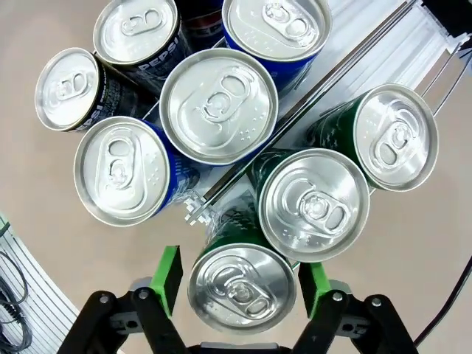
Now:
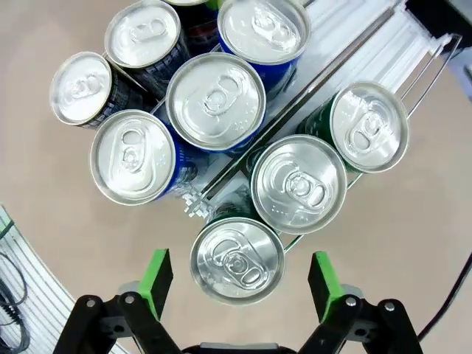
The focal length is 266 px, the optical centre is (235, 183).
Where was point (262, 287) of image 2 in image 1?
[269, 317]
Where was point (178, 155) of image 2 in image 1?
[174, 169]
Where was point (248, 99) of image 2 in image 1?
[256, 103]
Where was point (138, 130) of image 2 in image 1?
[126, 139]
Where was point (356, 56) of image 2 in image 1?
[372, 52]
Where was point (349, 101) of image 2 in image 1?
[374, 108]
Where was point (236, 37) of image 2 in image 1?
[243, 30]
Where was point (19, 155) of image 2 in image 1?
[14, 156]
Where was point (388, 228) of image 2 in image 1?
[401, 238]
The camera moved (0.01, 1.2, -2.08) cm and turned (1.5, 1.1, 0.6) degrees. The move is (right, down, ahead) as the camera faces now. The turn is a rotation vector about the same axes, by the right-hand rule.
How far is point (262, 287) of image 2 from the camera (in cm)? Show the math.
Match in image 1: (269, 317)
Lens distortion: too large to triangulate
Depth ≈ 13.9 cm
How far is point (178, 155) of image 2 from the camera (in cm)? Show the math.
Match in image 1: (174, 169)
Lens distortion: small
Without the rotation = (174, 169) rotated by (-1.5, -1.1, -0.6) degrees = (169, 177)
Parallax in y = 177 − 155 = 22 px
Pixels from centre = 177 − 183 = -6 px
Depth = (focal length × move down − pixels from centre × move ahead) / parallax = (266 × 1.2 − (-6) × (-2.08)) / 22 = (319.2 − 12.48) / 22 = 306.72 / 22 = 13.9 cm
